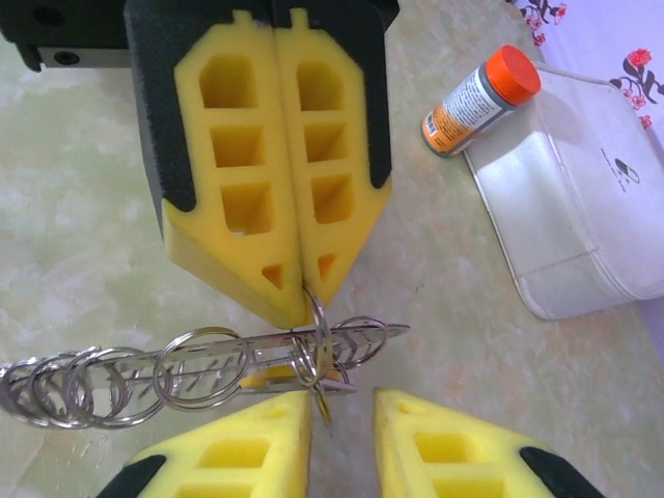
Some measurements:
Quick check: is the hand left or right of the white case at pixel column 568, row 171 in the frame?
left
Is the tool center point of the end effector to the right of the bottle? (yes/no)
no
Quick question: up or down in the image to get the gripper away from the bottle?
down
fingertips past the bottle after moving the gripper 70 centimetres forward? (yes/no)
yes
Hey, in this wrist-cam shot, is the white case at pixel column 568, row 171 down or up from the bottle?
down
